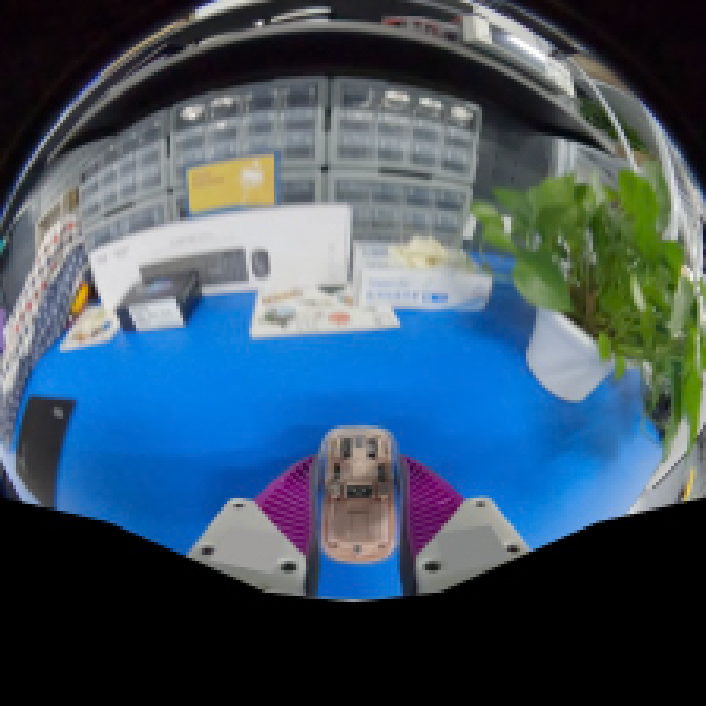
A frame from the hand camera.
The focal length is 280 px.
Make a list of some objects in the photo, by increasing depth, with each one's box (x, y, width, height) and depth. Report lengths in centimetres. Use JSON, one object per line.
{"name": "white plant pot", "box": [526, 309, 89, 94], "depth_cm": 26.4}
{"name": "yellow card", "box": [186, 154, 91, 60], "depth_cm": 32.5}
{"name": "small black box", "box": [117, 271, 85, 60], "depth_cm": 33.8}
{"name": "sticker sheet", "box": [249, 287, 151, 50], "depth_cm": 40.8}

